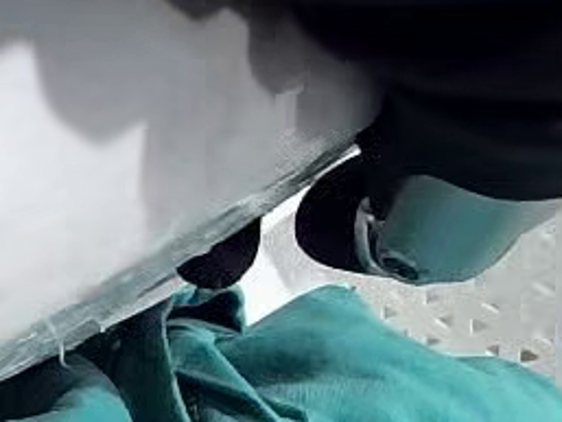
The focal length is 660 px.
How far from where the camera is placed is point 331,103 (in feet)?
0.25

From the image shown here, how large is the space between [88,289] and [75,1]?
0.03m

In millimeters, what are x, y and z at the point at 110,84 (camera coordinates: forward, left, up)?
(58, 16, 12)

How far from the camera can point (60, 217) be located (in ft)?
0.19

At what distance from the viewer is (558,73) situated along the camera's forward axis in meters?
0.07

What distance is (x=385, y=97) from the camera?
3.10 inches

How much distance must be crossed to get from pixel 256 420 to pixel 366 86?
82 millimetres

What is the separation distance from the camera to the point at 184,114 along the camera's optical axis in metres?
0.06

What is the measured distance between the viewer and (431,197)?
8.9cm

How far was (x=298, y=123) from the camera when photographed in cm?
7.4

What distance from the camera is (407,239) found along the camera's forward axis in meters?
0.10

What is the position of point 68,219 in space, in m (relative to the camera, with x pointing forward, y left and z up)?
(0.059, 0.020, -0.001)

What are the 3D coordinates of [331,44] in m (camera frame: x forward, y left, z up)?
(0.070, -0.005, 0.017)

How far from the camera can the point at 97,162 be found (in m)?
0.06
